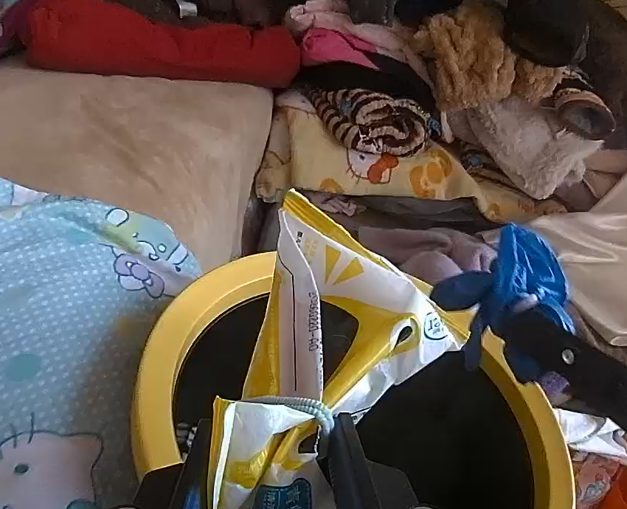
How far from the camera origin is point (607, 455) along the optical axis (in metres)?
0.502

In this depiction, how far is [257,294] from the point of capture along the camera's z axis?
0.295m

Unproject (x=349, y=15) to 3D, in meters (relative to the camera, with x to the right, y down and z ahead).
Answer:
(0.075, -0.450, 0.768)

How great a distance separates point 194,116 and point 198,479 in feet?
1.886

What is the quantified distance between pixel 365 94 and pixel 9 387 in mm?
741

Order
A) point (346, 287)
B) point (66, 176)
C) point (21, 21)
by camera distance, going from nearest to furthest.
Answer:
point (346, 287), point (66, 176), point (21, 21)

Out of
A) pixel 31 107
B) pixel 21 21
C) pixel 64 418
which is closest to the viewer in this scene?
pixel 64 418

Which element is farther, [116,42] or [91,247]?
[116,42]

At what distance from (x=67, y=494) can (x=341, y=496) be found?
0.155 metres

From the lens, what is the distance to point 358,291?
0.437 ft

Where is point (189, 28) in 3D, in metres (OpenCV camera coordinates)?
(-0.209, -0.416, 0.728)

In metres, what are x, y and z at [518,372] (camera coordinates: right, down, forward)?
(0.098, 0.052, 0.194)

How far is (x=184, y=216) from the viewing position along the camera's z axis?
1.352 feet

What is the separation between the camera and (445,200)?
33.56 inches

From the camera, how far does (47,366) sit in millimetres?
208

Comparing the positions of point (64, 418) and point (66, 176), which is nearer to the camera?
point (64, 418)

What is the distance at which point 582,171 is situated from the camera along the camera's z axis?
0.750 metres

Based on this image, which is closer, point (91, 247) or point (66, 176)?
point (91, 247)

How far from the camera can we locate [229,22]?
0.829m

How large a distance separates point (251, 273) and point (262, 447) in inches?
7.87

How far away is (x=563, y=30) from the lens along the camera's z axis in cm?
62.8

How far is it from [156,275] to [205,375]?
0.109 m
